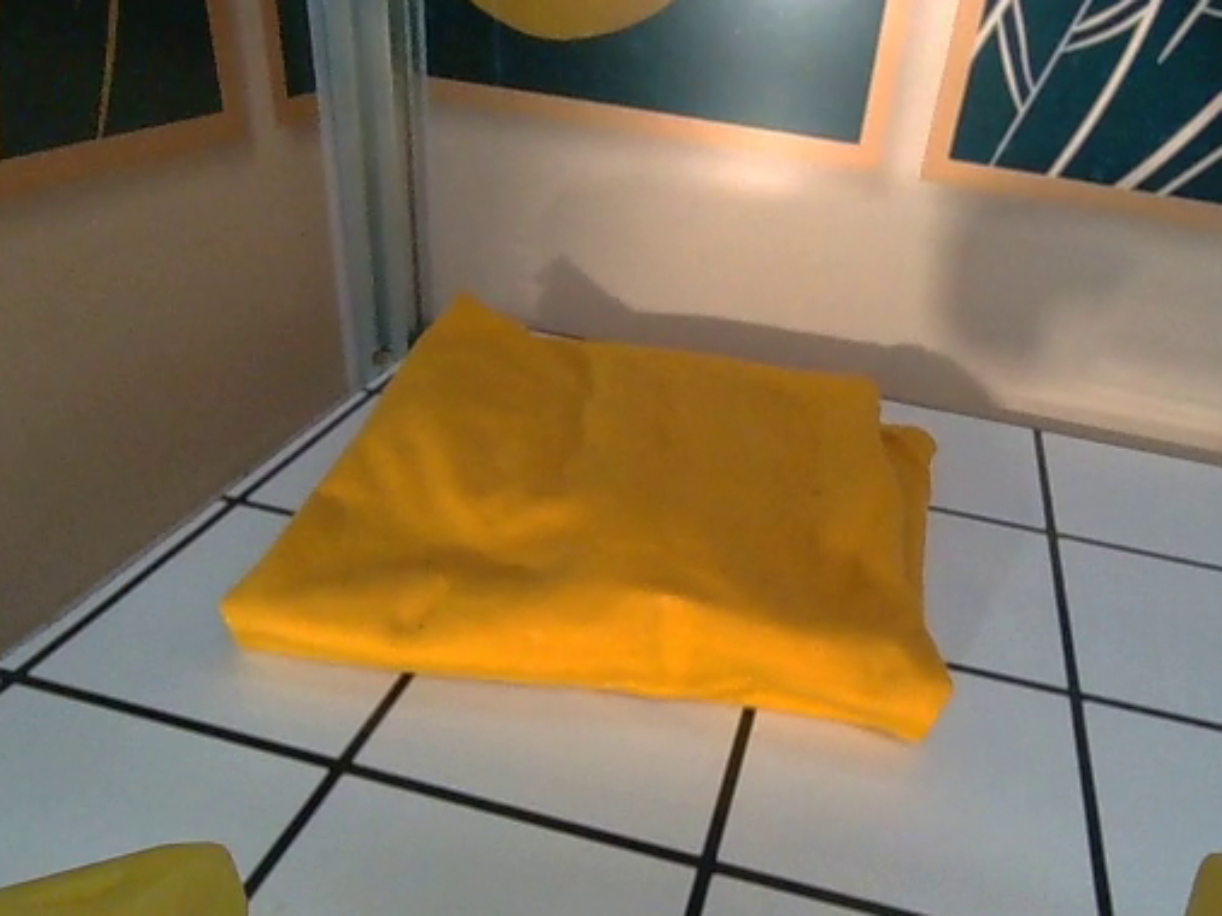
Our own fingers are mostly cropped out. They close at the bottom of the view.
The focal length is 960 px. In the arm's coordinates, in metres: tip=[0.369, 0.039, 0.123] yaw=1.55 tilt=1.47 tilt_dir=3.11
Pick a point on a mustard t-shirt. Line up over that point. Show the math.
Mustard t-shirt: at (613, 533)
Spot straight below the gripper: below the image
Gap right in the image ≈ -0.021 m
Gap up in the image ≈ 0.193 m
Image right, in the arm's axes = (cos(yaw), sin(yaw)) = (cos(1.55), sin(1.55)) = (0.021, 1.000)
Image up, in the arm's axes = (-sin(yaw), cos(yaw)) = (-1.000, 0.021)
Move = gap right · image right + gap up · image up = -0.021 · (0.021, 1.000) + 0.193 · (-1.000, 0.021) = (-0.193, -0.017) m
Target = tip + move = (0.369, 0.039) + (-0.193, -0.017) = (0.176, 0.022) m
Distance to move = √((-0.193)² + (-0.017)²) = 0.194 m
Already lined up (within 0.02 m)? 0.194 ≥ 0.02, so no
